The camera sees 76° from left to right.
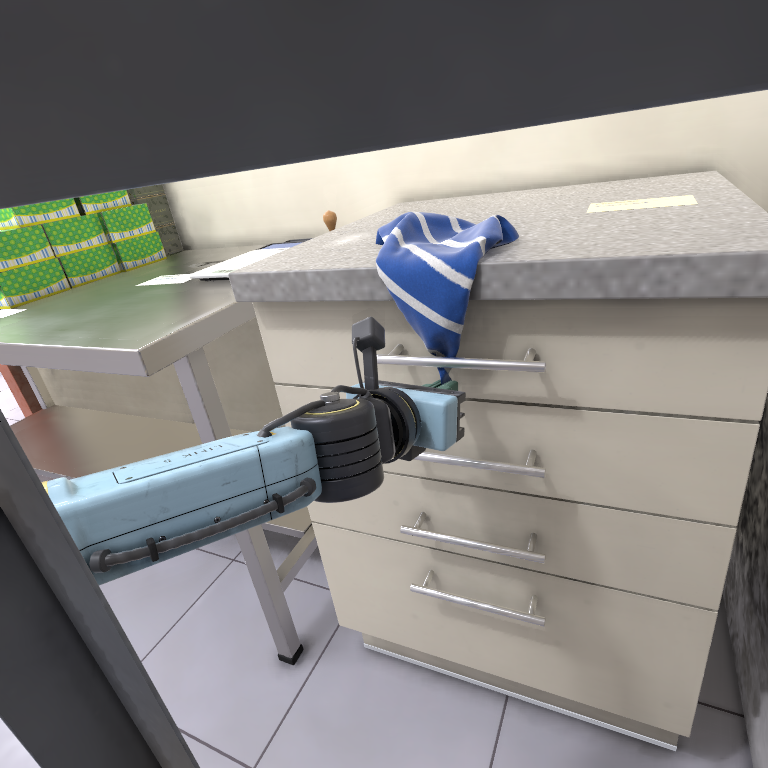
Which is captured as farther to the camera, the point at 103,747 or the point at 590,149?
the point at 590,149

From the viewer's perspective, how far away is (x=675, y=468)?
0.539m

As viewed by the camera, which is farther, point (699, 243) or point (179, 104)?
point (699, 243)

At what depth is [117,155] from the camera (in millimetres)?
83

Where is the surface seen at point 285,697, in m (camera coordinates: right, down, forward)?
(-0.204, 0.650, 1.012)

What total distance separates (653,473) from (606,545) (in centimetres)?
12.8

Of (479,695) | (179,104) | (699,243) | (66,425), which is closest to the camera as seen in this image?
(179,104)

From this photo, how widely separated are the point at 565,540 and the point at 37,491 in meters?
0.622

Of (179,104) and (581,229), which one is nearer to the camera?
(179,104)

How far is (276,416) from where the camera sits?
1595 millimetres

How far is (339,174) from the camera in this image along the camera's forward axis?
3.706ft

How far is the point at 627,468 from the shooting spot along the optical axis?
22.13 inches

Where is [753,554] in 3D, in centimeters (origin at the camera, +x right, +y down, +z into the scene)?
(66.4, 30.7, 87.8)

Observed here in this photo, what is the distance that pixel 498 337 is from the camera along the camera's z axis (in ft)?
1.818

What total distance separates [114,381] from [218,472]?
1829 millimetres

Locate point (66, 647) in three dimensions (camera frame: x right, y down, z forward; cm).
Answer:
(-13.9, 11.6, 21.4)

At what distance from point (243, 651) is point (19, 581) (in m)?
1.085

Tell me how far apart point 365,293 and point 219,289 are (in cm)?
42.6

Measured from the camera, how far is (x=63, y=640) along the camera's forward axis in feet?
0.699

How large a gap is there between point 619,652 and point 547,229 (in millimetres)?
596

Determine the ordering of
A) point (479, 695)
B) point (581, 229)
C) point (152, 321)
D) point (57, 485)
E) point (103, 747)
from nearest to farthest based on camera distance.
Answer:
point (103, 747)
point (57, 485)
point (581, 229)
point (152, 321)
point (479, 695)

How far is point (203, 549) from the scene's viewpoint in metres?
1.446

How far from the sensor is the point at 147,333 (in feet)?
2.268
